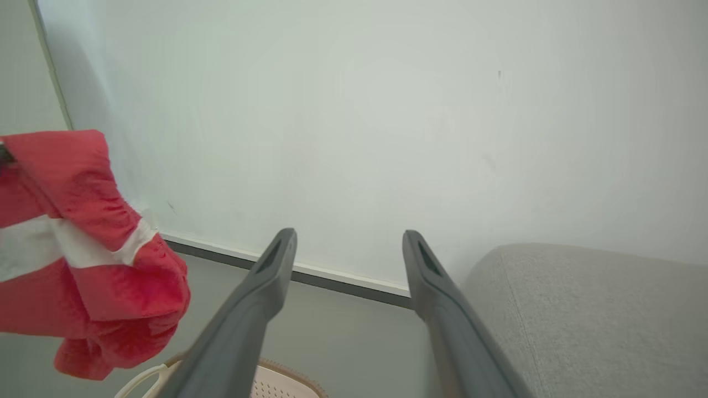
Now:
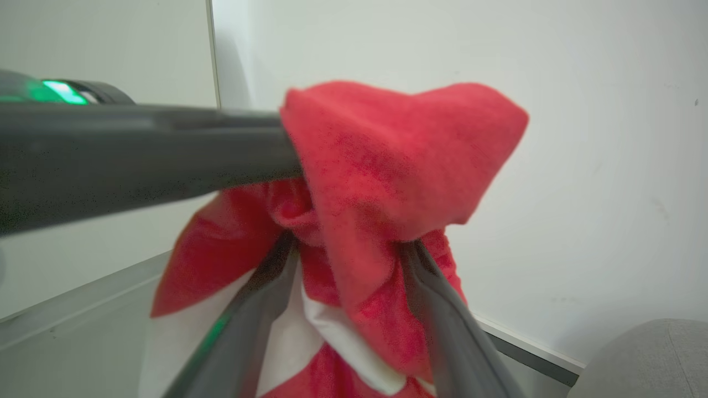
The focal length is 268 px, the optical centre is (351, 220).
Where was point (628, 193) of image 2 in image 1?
[457, 154]
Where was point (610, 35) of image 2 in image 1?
[427, 20]
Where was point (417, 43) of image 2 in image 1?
[270, 25]
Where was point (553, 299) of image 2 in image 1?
hidden
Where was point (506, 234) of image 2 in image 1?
[376, 201]
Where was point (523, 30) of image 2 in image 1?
[360, 15]
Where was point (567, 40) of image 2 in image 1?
[395, 25]
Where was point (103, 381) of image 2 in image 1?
out of view
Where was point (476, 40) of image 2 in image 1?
[322, 23]
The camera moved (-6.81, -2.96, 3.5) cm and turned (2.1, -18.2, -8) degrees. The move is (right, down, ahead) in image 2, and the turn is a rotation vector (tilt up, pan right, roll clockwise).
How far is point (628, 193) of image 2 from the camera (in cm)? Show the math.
Same point in image 1: (457, 154)
Lens distortion: too large to triangulate
Depth ≈ 42.1 cm
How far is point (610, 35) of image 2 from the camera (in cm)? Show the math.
Same point in image 1: (427, 20)
Lens distortion: too large to triangulate
Depth ≈ 37.1 cm
